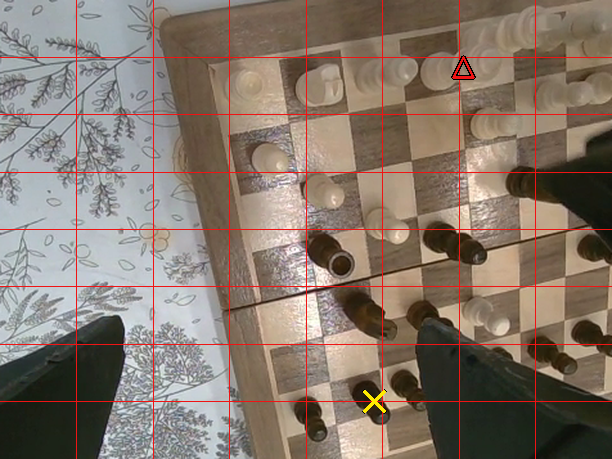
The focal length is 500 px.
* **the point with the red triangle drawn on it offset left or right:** Right 0.08m
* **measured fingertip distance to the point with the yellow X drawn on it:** 0.16m
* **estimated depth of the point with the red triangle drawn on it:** 0.22m
